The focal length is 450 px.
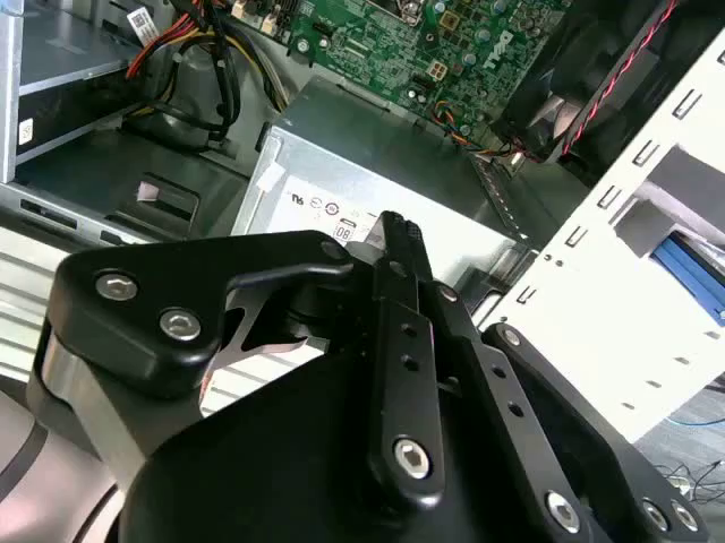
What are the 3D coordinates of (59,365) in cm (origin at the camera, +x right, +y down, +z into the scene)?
(-5.2, 1.7, 7.6)

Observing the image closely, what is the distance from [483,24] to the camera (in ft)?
0.967

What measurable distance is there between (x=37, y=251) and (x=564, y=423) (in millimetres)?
245

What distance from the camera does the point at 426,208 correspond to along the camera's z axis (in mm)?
218

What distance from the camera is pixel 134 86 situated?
0.307m

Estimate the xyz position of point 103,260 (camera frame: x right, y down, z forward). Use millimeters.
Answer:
(-46, -1, 79)

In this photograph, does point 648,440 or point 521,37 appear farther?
point 648,440

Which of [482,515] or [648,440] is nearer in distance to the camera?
[482,515]

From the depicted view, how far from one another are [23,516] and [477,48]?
1.664ft

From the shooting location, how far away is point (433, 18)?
294 millimetres

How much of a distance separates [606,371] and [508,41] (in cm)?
36.5

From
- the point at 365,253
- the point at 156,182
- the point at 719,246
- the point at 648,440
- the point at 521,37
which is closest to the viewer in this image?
the point at 365,253

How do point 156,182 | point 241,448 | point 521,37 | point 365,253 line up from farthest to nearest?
1. point 521,37
2. point 156,182
3. point 365,253
4. point 241,448

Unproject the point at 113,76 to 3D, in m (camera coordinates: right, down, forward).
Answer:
(-0.154, -0.120, 0.276)

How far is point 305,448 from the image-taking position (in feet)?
0.220

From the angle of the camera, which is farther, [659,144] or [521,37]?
[521,37]

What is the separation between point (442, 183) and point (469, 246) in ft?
0.140

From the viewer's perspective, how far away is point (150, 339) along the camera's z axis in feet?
0.223

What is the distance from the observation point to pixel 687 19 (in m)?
0.176

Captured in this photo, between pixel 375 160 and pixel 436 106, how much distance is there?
12.5 centimetres

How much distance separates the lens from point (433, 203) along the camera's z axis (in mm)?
216

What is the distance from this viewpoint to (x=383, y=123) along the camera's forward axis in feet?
0.994

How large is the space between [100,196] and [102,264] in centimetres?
20.3
